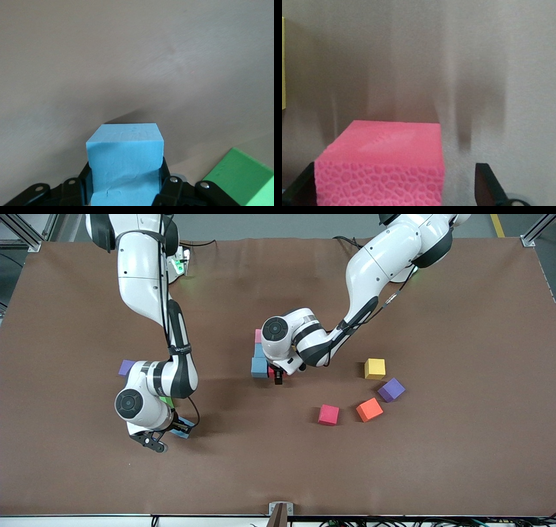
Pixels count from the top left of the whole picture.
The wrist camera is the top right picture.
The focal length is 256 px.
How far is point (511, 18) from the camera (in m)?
0.159
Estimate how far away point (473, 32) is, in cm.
16.2
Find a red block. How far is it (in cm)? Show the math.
Position in the image: (380, 177)
Edge pixels: (315, 178), (443, 178)
Size in pixels = 443 − 315 = 128 px
Physical size ≈ 5.8 cm
Depth = focal length × physical size / size in pixels = 256 × 5.8 / 128 = 11.6 cm
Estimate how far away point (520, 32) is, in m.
0.160
